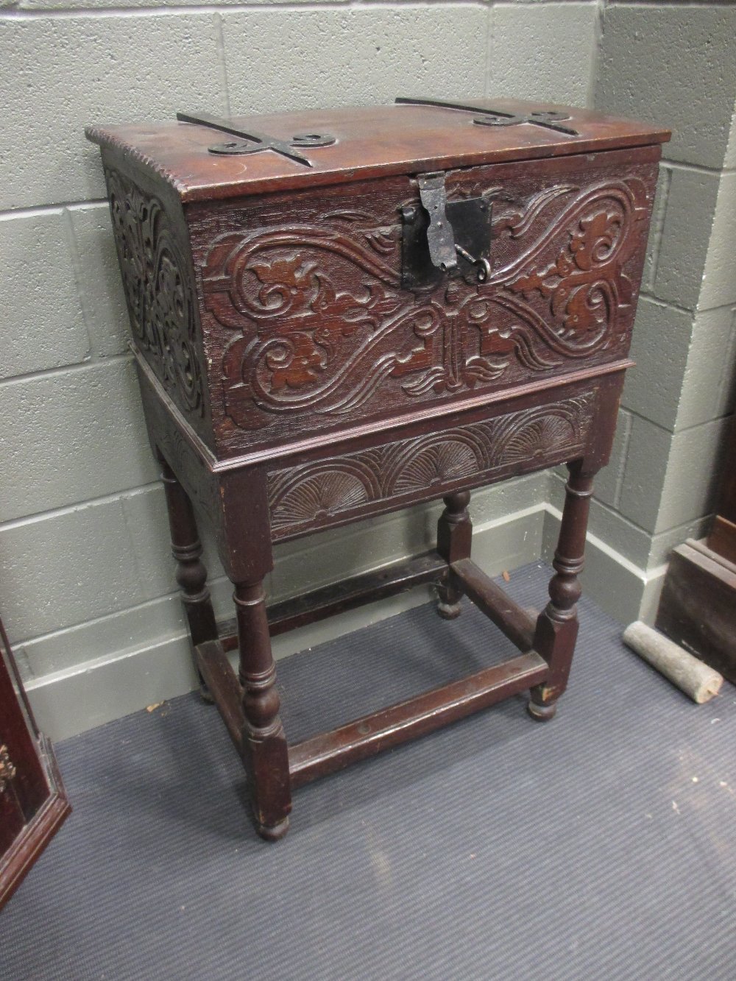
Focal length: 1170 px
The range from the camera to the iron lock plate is 1.3 meters.
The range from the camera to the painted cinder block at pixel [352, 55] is 1.7 meters.
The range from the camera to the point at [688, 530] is 2.1 meters.
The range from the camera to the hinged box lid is 1.4 meters.
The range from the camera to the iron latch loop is 1.3 meters.
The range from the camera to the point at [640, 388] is 2.0 meters.
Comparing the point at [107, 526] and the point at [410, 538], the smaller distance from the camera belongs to the point at [107, 526].
